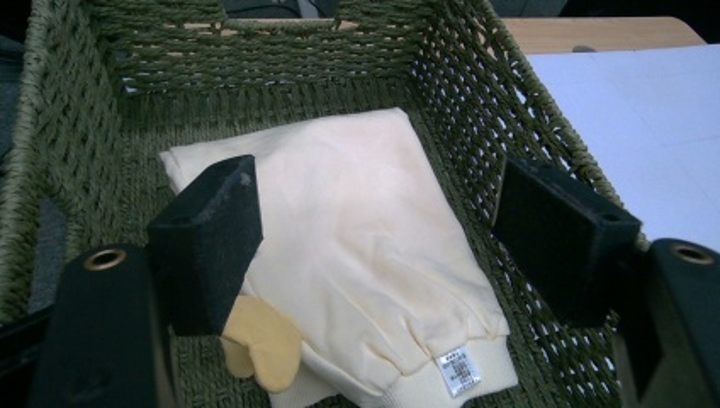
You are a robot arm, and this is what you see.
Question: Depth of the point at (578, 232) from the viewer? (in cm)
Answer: Around 7.9 cm.

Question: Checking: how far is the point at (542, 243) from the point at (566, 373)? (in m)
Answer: 0.191 m or so.

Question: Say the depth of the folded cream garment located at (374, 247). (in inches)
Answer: I'd estimate 9.0 in.

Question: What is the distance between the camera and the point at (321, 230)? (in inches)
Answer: Close to 8.6 in.

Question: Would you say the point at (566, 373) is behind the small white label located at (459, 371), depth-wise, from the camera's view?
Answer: yes

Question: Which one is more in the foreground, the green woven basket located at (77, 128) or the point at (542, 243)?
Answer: The point at (542, 243) is nearer the lens.

